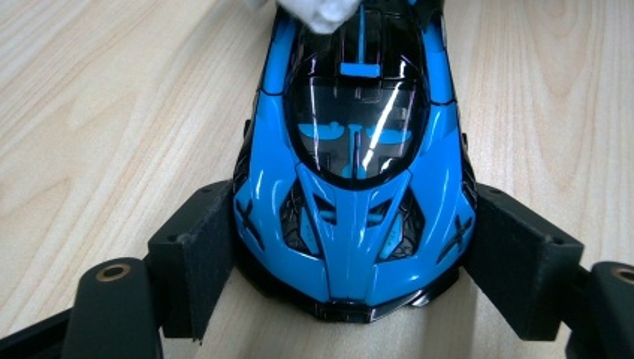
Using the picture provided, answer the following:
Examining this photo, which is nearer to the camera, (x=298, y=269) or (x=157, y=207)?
(x=298, y=269)

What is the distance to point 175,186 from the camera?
11.4 centimetres

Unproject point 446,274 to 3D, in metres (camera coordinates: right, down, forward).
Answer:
(0.031, 0.022, 0.077)

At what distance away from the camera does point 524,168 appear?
0.384 ft

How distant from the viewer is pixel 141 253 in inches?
4.07

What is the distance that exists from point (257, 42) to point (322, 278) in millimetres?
111

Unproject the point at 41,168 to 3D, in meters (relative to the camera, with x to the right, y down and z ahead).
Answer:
(-0.101, -0.004, 0.118)

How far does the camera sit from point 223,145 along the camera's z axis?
122 mm

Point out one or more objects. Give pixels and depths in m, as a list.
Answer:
- blue toy car (352,172): 0.080 m

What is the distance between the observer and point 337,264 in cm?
8.4

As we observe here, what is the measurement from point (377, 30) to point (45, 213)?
124 millimetres

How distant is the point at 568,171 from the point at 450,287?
6.5cm

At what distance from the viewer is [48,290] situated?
98 millimetres

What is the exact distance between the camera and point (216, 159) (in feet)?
0.391

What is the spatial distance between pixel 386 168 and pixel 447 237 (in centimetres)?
2.2

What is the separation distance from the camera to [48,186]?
114 mm

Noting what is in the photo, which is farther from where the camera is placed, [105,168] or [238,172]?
[105,168]

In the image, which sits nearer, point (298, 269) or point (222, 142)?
point (298, 269)
